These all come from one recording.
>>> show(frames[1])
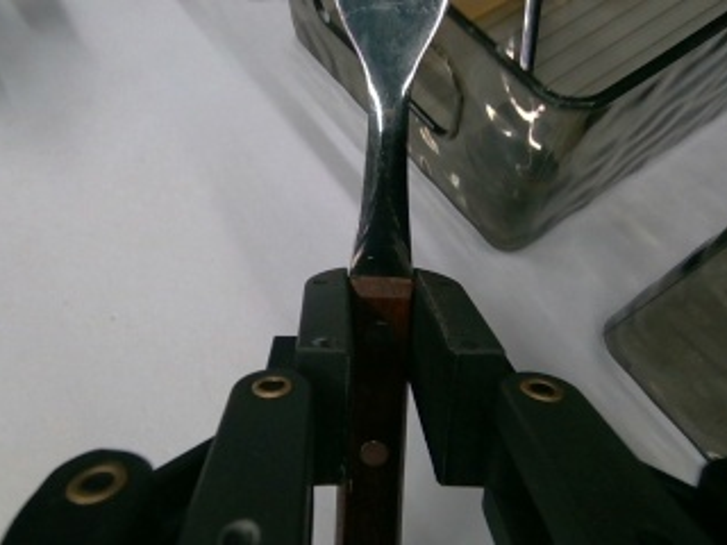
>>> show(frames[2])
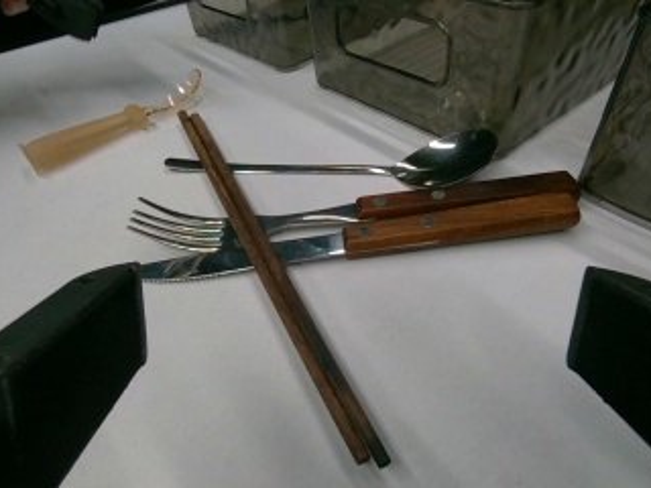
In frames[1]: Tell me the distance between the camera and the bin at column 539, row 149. 13.1 centimeters
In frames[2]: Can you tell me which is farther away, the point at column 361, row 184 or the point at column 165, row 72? The point at column 165, row 72
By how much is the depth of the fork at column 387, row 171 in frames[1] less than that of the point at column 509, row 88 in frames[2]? 10.2 centimeters
